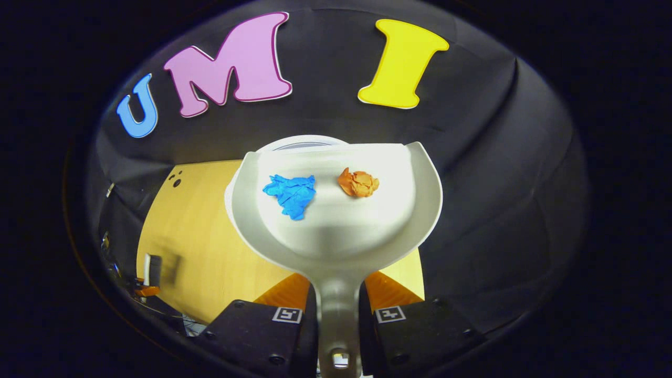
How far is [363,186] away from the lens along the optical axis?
17.0cm

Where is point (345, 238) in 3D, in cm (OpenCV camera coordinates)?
(0.8, 5.0, 15.9)

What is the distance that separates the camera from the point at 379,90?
30.8cm

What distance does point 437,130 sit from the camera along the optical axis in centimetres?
39.9

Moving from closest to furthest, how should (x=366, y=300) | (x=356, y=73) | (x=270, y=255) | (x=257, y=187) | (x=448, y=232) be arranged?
(x=366, y=300)
(x=270, y=255)
(x=257, y=187)
(x=356, y=73)
(x=448, y=232)

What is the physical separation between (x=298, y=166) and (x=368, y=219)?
0.101 m

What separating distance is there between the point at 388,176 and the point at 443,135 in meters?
0.399

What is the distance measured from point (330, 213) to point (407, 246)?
8.5 cm

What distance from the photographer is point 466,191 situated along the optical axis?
1.411ft

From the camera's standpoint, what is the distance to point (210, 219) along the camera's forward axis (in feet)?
1.455

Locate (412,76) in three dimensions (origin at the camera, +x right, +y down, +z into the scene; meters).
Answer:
(0.169, -0.294, 0.255)

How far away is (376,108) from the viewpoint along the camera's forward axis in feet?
1.199

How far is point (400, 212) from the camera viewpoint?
162 millimetres

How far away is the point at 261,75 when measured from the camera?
0.259 metres

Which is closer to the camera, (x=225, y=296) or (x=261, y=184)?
(x=261, y=184)

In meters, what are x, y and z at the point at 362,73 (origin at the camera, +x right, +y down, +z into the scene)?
(0.055, -0.292, 0.271)

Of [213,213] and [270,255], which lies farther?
[213,213]

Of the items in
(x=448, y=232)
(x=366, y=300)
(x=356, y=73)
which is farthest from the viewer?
(x=448, y=232)

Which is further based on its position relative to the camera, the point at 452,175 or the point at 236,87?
the point at 452,175

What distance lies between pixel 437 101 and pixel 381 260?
0.433 metres

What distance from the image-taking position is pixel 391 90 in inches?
12.03

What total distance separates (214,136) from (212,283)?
523 millimetres

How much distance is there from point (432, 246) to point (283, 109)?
75.8 centimetres
